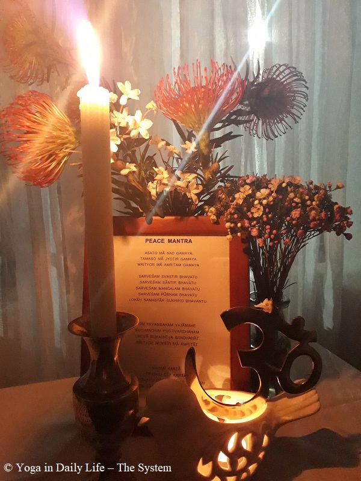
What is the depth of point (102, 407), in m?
0.295
